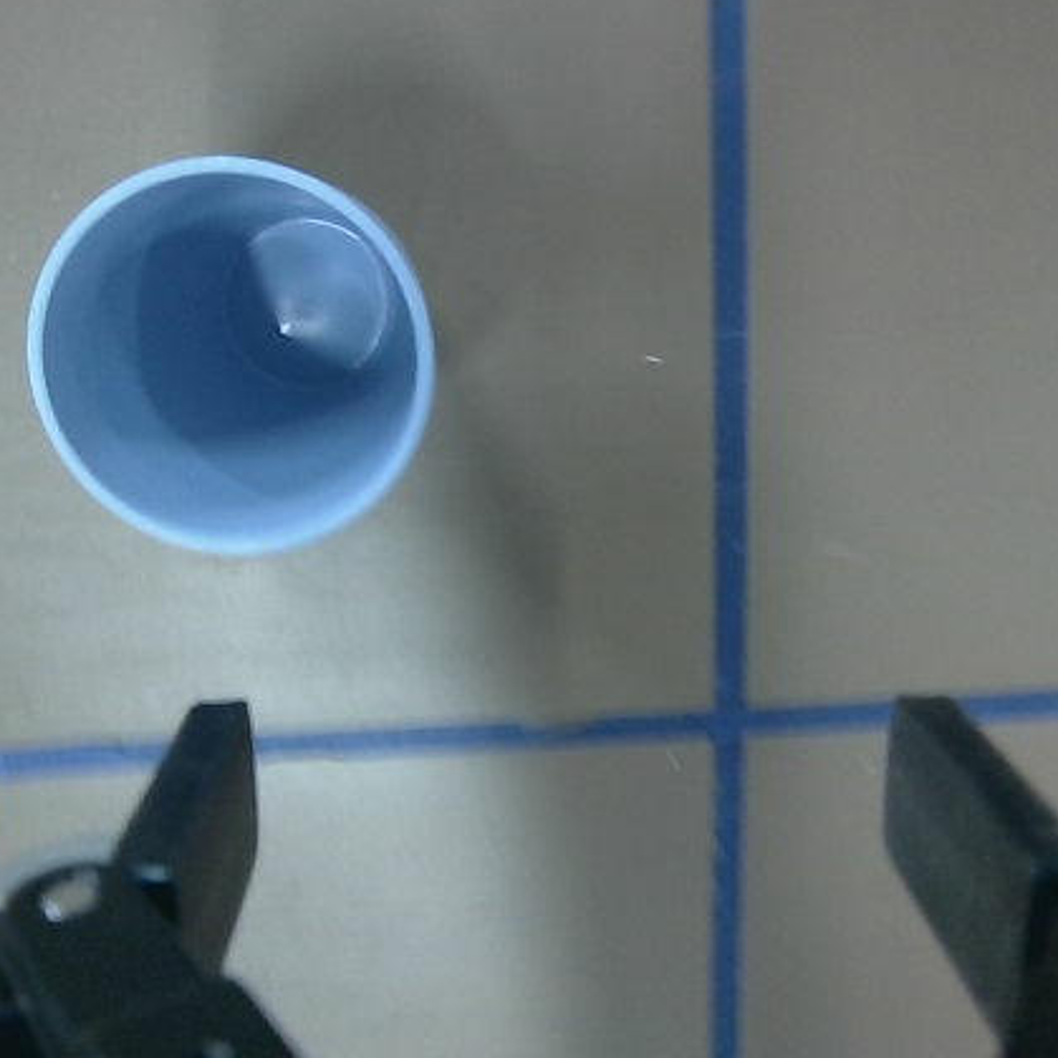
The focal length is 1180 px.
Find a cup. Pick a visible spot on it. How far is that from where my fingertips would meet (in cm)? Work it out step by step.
Where the fingertips would meet: pixel (570, 735), depth ~ 15.9 cm
Cup: pixel (231, 357), depth ~ 32.4 cm
Ahead = object depth - fingertip depth = 32.4 - 15.9 = 16.5 cm
Right of the fingertips ~ -8.1 cm
Down from the fingertips ~ -6.4 cm
Total distance = sqrt(ahead**2 + right**2 + down**2) = sqrt(16.5**2 + (-8.1)**2 + (-6.4)**2) = 19.5 cm
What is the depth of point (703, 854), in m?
0.373
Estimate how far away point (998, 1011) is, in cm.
11.1
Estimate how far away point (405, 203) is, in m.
0.323
